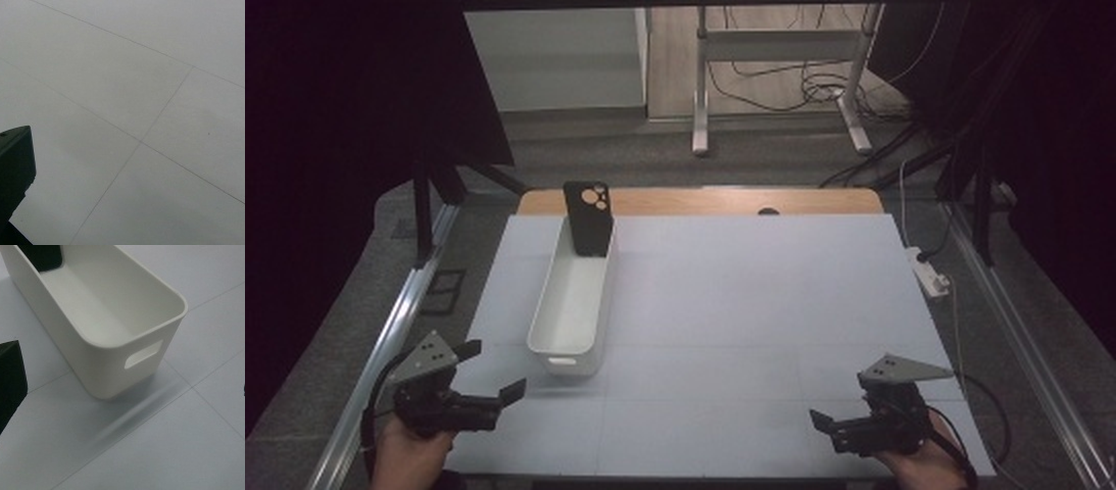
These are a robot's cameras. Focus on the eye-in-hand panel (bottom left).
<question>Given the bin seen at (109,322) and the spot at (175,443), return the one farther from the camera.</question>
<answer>bin seen at (109,322)</answer>
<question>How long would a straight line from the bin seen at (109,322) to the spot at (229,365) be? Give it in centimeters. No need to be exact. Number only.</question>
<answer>16</answer>
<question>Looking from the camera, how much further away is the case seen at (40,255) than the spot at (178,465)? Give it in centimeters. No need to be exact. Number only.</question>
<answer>13</answer>
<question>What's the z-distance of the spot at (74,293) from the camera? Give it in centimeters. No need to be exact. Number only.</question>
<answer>32</answer>
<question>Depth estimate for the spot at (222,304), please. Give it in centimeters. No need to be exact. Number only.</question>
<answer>34</answer>
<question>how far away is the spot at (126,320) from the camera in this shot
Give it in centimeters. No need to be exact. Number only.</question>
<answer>28</answer>
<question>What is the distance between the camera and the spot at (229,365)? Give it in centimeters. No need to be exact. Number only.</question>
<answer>27</answer>
